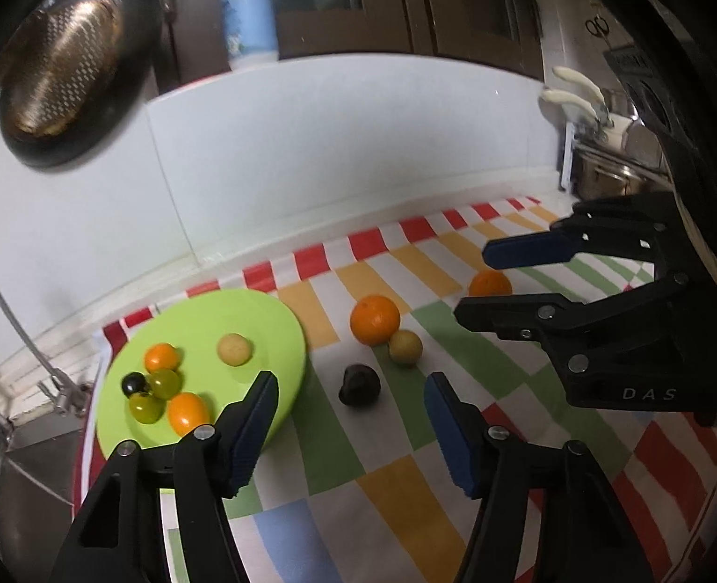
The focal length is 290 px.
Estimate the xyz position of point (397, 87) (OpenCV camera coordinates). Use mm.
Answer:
(51, -255, 292)

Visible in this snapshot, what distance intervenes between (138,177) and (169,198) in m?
0.046

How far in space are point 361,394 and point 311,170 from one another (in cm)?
25.2

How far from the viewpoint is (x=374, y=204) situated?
36.2 centimetres

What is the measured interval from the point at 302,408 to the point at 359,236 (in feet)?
0.752

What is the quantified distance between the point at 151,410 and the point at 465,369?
0.816 feet

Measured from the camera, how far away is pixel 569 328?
0.256ft

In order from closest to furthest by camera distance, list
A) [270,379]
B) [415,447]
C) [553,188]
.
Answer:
[270,379] < [415,447] < [553,188]

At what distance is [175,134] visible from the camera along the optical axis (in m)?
0.218

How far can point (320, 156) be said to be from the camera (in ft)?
1.002

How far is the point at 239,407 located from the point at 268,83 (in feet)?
0.996

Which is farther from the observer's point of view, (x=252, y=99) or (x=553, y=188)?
(x=553, y=188)

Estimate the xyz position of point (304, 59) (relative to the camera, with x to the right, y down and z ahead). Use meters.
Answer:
(-0.056, -0.253, 0.233)

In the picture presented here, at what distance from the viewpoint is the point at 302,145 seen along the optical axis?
0.948 ft

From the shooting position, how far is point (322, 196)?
1.094 ft

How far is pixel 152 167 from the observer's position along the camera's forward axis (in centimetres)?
22.3

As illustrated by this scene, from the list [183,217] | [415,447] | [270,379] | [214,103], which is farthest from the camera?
[183,217]

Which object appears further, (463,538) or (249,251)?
(249,251)

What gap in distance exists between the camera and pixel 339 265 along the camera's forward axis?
0.338 m

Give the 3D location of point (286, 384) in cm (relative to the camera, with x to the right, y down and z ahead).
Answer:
(-5.0, 6.5, 18.8)

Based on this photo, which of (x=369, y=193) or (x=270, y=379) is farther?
(x=369, y=193)

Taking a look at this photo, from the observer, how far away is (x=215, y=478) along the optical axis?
0.056 m

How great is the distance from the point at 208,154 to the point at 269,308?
0.177 meters
